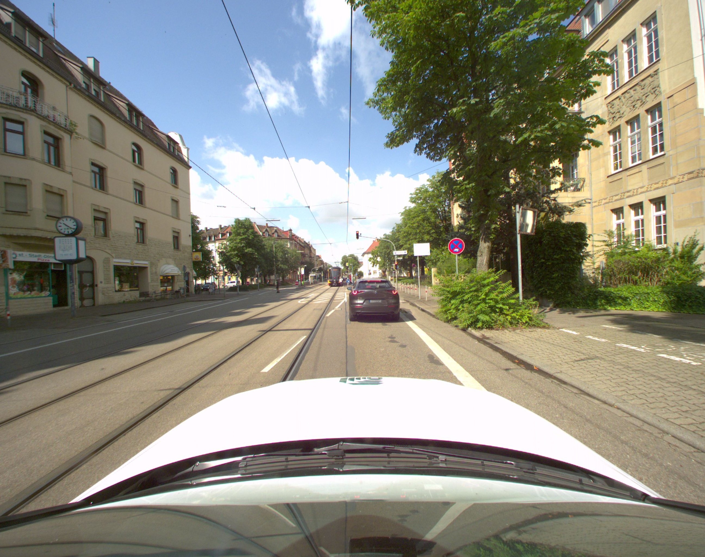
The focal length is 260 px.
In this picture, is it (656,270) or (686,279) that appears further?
(656,270)

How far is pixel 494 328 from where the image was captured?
7228 millimetres

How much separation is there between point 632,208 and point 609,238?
11.3 feet

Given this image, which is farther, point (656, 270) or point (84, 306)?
point (84, 306)

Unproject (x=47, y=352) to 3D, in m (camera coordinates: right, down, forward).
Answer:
(-7.88, 1.90, 6.70)

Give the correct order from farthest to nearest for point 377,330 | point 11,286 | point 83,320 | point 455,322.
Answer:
1. point 11,286
2. point 83,320
3. point 455,322
4. point 377,330

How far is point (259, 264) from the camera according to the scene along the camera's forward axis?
164 feet

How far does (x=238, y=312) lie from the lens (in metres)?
13.1

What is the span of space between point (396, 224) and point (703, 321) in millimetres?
50606

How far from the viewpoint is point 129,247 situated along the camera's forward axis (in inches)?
880

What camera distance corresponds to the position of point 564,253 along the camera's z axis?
30.6 ft

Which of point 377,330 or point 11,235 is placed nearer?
point 377,330

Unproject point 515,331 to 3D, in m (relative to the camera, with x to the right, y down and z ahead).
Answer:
(4.13, 1.40, 6.90)

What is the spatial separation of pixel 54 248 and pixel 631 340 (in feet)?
87.3

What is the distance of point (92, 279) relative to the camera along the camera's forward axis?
1930 centimetres

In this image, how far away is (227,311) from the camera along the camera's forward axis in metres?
14.4

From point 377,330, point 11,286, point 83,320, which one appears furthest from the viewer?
point 11,286

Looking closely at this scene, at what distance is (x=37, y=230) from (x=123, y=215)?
780 cm

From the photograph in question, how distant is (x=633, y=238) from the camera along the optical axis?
15.0m

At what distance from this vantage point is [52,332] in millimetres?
10569

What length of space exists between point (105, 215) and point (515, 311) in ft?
91.0

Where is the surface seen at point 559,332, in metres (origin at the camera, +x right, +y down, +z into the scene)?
(4.84, 1.32, 6.33)

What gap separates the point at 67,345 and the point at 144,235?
2095 cm
